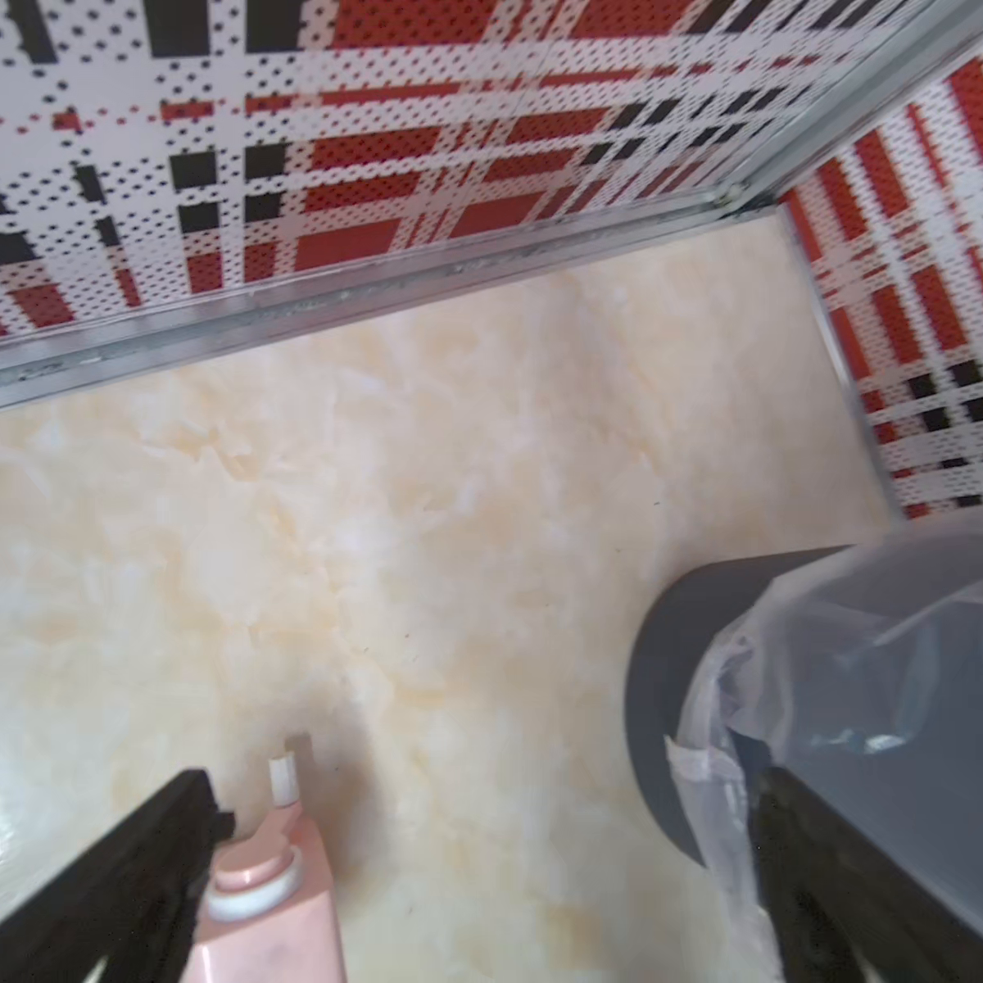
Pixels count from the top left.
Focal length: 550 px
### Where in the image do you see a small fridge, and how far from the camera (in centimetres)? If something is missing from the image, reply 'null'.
null

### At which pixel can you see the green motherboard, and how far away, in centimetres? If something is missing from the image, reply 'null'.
null

### Where in the image can you see a pump bottle? If something is missing from the image, reply 'null'.
x=270, y=910

